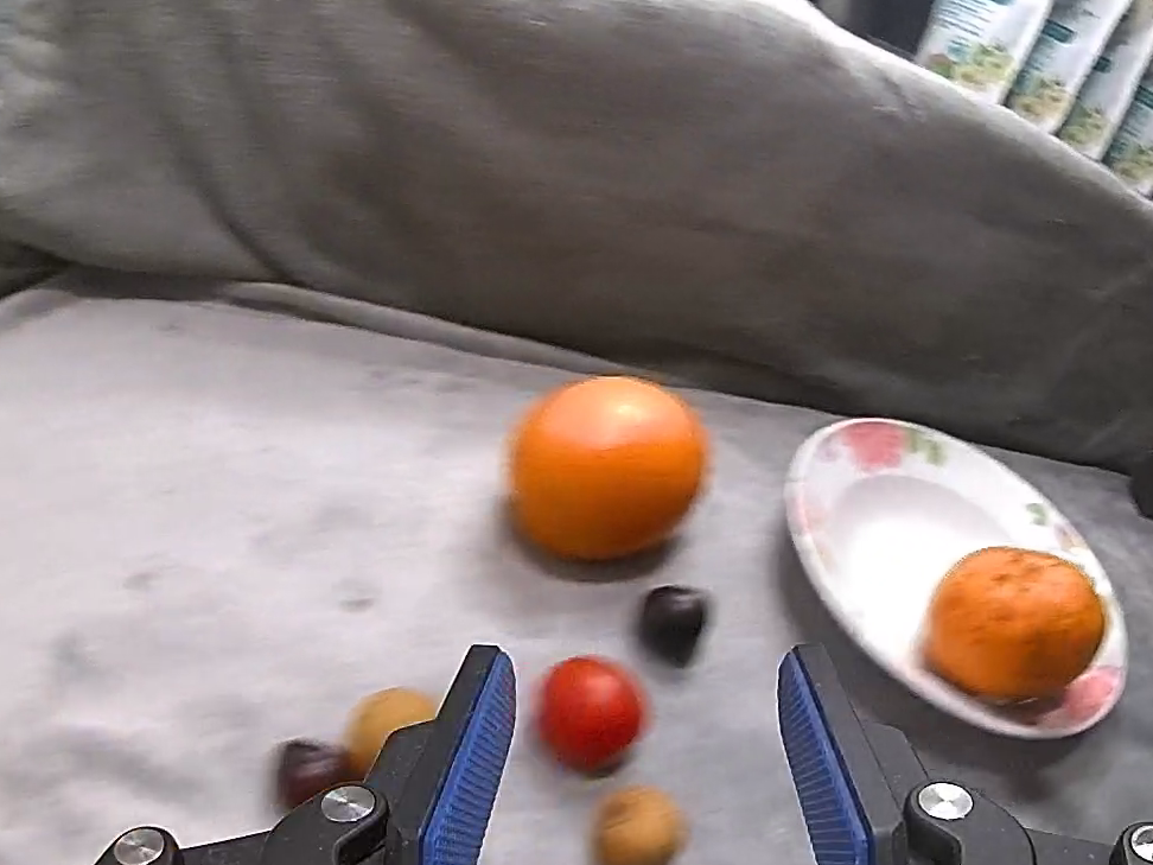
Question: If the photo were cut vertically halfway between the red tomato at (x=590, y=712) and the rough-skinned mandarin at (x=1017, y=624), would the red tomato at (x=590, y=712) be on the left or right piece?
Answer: left

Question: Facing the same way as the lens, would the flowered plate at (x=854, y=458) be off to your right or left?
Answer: right

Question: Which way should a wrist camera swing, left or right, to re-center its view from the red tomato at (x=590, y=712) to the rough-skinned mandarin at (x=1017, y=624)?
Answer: right

